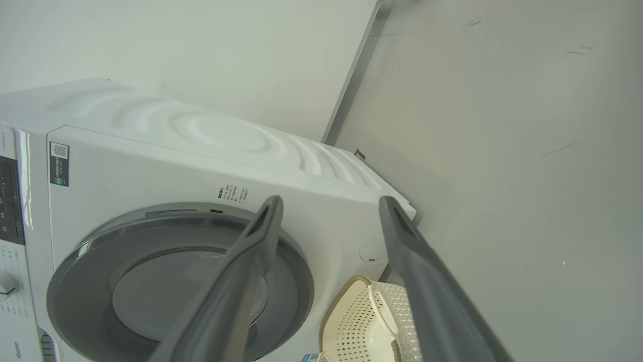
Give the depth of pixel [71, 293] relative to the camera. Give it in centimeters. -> about 40.1 cm
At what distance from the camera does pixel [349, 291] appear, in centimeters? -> about 60.8 cm
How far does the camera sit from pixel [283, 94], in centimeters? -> about 96.3 cm
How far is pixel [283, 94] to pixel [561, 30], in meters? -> about 0.808 m
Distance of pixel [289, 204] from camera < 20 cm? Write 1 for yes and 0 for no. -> 0
